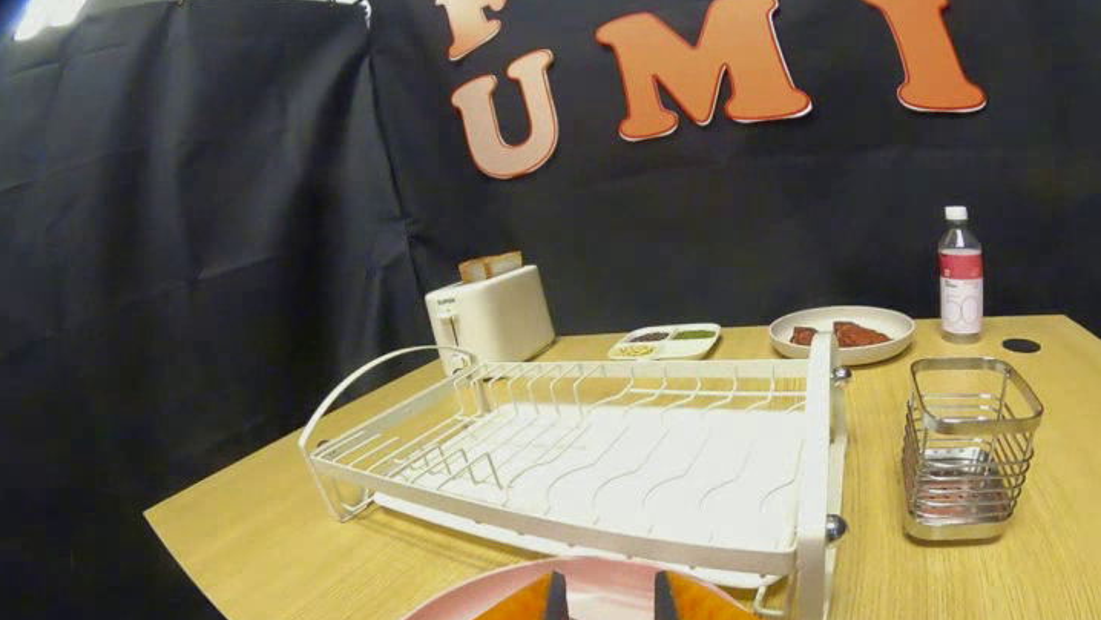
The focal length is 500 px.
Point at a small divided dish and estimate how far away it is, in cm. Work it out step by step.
Location: (666, 341)
Edges: (613, 345), (719, 340)
Size in pixels = √((719 − 613)² + (345 − 340)²) = 106 px
Actual size ≈ 15.8 cm
Distance from the camera = focal length × actual size ÷ size in pixels = 500 × 15.8 ÷ 106 = 74.5 cm
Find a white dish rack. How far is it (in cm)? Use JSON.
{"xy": [586, 461], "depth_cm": 42.5}
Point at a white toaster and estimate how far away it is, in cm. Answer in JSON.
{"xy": [491, 312], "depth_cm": 71.4}
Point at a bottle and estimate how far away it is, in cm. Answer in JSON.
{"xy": [960, 277], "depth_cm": 49.0}
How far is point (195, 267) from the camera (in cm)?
74.4
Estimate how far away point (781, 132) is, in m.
0.696
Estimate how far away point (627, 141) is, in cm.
82.7
